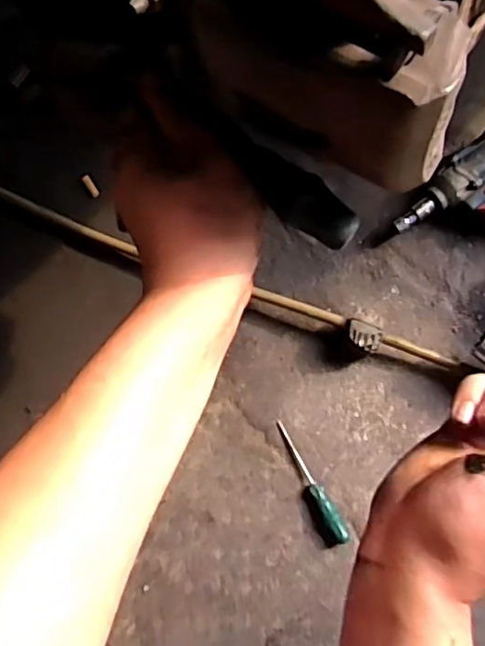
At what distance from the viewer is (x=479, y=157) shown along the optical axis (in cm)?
64.7

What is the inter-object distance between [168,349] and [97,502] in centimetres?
7.1

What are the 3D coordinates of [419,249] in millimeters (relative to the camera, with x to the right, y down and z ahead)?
(214, -89, 697)

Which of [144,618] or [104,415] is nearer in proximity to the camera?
[104,415]

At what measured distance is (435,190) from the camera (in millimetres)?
660

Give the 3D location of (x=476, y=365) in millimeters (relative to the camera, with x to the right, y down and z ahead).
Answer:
(254, 45, 641)

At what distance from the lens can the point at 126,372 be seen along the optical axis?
28.6 cm

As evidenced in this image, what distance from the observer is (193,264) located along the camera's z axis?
295mm

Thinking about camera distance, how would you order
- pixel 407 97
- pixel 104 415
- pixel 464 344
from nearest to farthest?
1. pixel 407 97
2. pixel 104 415
3. pixel 464 344

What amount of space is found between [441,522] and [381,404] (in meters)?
0.389

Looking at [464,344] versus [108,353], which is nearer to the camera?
[108,353]

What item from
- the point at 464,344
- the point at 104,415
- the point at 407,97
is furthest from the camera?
the point at 464,344

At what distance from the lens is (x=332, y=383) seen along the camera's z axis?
0.686m

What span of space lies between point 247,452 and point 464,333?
0.279 meters

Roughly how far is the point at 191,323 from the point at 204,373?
1.10 inches

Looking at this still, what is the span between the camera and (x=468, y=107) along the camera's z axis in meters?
0.692

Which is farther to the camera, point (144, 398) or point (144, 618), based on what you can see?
point (144, 618)

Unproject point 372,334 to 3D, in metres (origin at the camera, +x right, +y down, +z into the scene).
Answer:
(0.142, 0.012, 0.649)

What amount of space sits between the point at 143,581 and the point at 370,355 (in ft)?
1.091

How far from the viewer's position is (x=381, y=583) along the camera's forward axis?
1.042 ft

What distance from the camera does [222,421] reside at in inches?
27.40

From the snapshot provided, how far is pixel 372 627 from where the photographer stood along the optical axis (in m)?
0.321

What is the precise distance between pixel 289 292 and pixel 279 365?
85 mm
